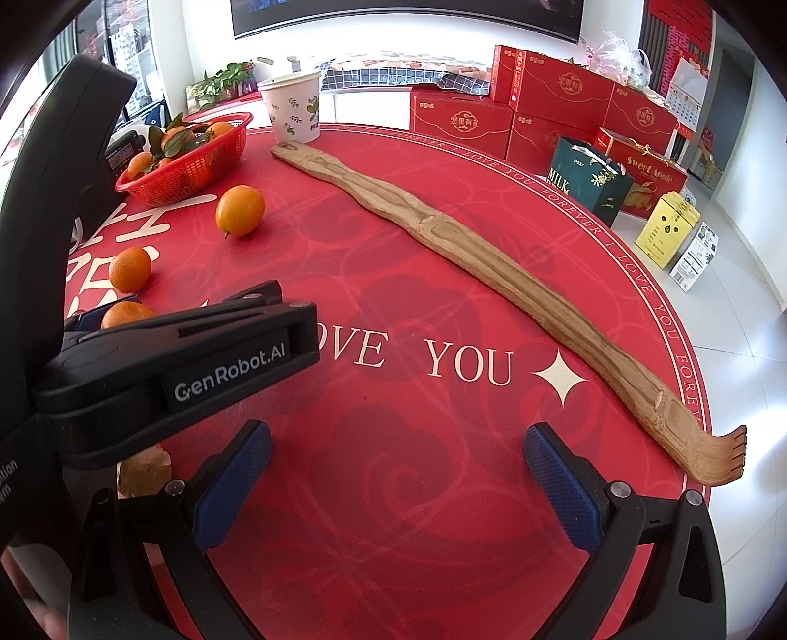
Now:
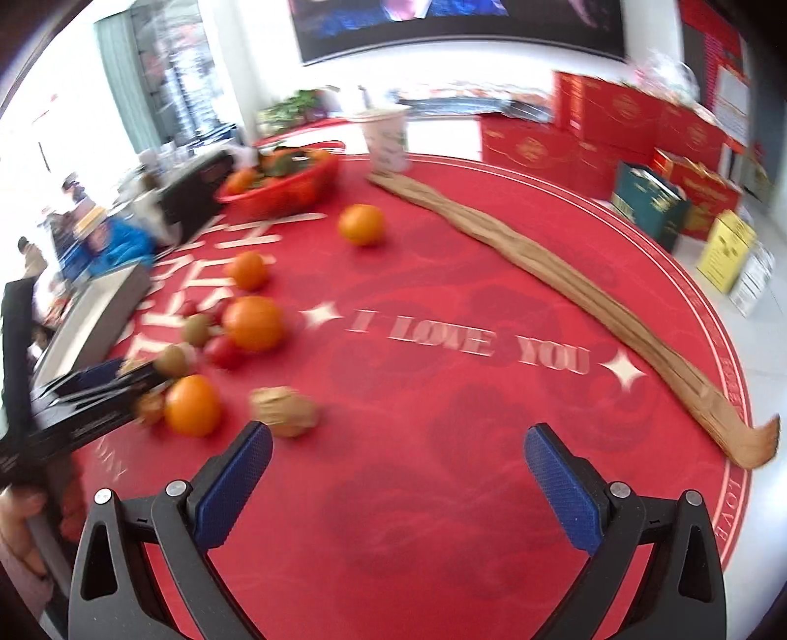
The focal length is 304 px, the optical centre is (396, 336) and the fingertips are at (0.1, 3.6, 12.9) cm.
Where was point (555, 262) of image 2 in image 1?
[477, 244]
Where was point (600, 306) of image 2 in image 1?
[532, 298]
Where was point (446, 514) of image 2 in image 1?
[341, 568]
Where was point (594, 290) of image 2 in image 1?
[525, 278]
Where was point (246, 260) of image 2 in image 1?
[125, 257]
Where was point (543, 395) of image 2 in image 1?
[456, 417]
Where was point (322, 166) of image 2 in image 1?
[217, 140]
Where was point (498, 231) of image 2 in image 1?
[409, 207]
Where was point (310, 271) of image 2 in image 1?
[193, 265]
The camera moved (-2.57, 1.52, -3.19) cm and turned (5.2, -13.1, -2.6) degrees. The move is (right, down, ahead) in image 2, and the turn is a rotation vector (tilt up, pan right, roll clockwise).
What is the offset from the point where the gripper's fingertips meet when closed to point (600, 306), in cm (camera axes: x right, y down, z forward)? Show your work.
Match in image 1: (532, 298)
Lens distortion: too large to triangulate
Estimated depth ~ 15.7 cm
Right of the camera ~ 12.7 cm
Down from the camera ~ -1.9 cm
From the fingertips = (right, down, depth) - fingertips = (12.7, -1.9, 15.7) - (0.1, 3.6, 12.9) = (12.6, -5.5, 2.8) cm
Would the fingertips close on that exact spot? no
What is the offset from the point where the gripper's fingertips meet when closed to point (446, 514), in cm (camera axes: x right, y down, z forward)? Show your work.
Match in image 1: (341, 568)
Lens distortion: too large to triangulate
Estimated depth ~ 11.2 cm
Right of the camera ~ 2.1 cm
Down from the camera ~ 7.5 cm
From the fingertips = (right, down, depth) - fingertips = (2.1, 7.5, 11.2) - (0.1, 3.6, 12.9) = (2.0, 3.9, -1.7) cm
Would the fingertips close on that exact spot? no
